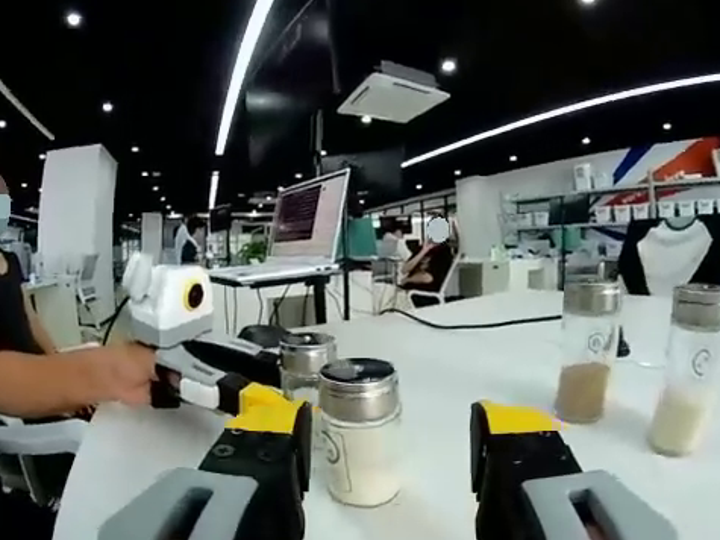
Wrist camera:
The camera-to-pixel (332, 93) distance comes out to 59.3 centimeters.
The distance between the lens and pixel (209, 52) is 240.8 centimeters.
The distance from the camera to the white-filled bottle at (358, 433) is 14.5 centimeters.
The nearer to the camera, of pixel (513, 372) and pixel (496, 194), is pixel (513, 372).
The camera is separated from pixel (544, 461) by 6.0 centimeters.
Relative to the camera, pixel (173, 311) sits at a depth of 22.6 centimeters.
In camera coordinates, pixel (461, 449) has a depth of 20.5 centimeters.
